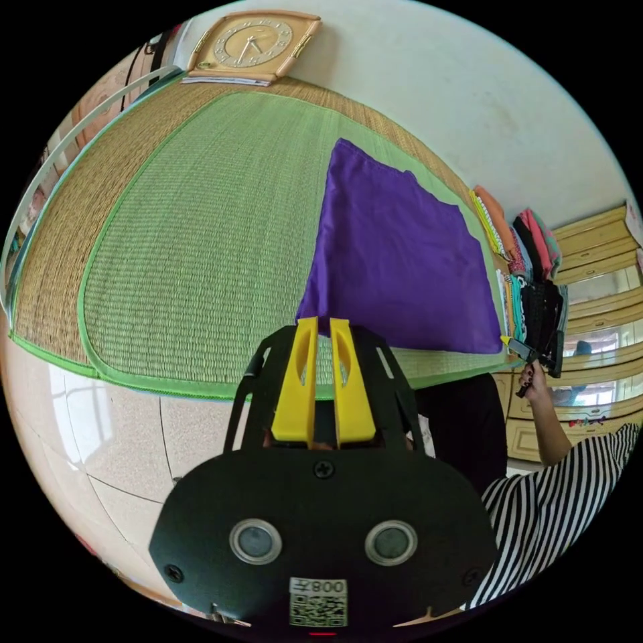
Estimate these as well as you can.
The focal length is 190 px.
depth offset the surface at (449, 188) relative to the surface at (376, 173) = 21.5 cm
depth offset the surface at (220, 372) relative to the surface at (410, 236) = -14.3 cm
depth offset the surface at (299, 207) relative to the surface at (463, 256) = -16.5 cm
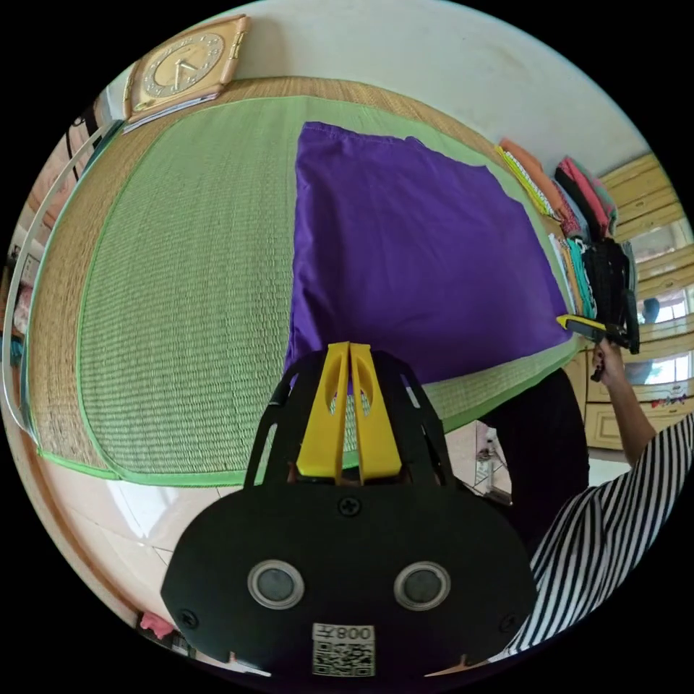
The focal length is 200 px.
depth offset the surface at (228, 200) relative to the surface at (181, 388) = 2.9 cm
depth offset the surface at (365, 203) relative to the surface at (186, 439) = 6.9 cm
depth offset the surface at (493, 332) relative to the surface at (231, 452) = 8.9 cm
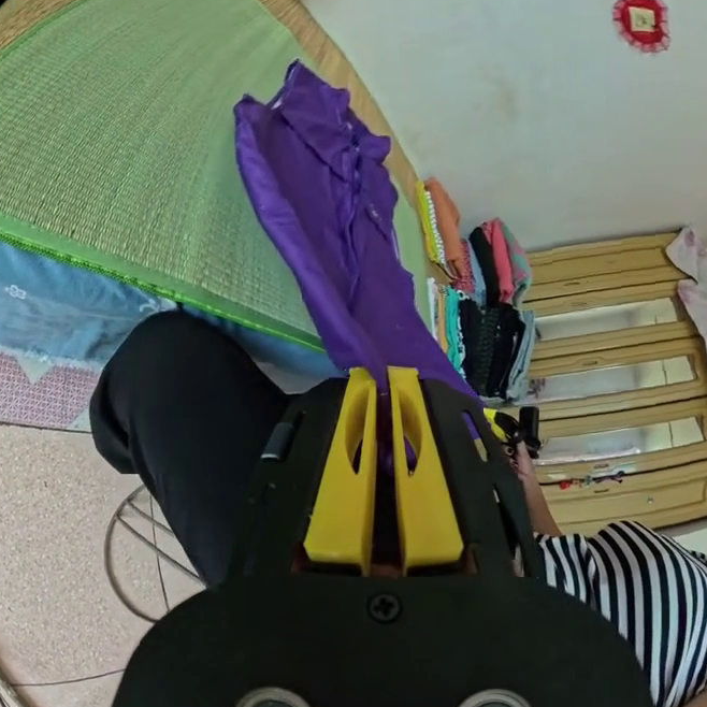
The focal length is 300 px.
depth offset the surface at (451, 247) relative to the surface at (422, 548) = 107.9 cm
